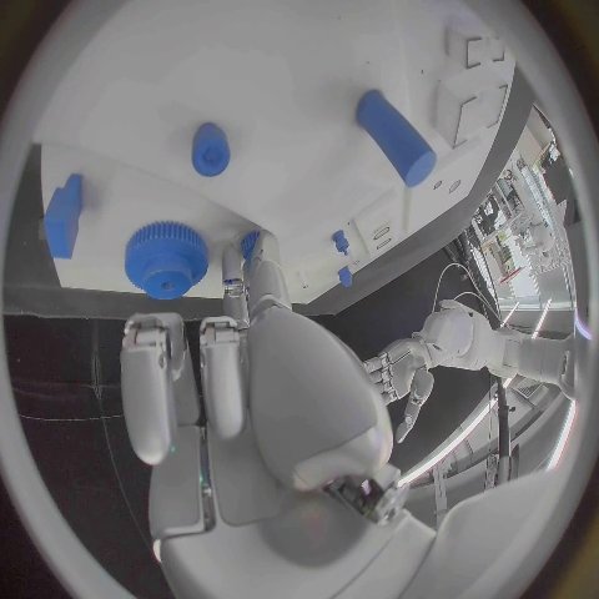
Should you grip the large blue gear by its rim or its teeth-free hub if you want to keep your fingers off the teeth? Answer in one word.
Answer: Hub
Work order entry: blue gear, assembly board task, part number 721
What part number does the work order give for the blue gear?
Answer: The work order lists the blue gear as part number 721.
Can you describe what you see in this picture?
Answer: Your robotic hand is reaching toward a white board that holds several blue parts, including a toothed gear and a cylindrical peg, while another robotic hand is visible off to the right.
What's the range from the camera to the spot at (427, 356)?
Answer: About 26.3 cm.
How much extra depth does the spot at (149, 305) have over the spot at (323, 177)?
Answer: About 4.3 cm.
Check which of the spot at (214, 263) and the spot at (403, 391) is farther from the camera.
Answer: The spot at (403, 391).
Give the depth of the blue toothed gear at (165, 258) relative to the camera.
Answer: About 8.2 cm.
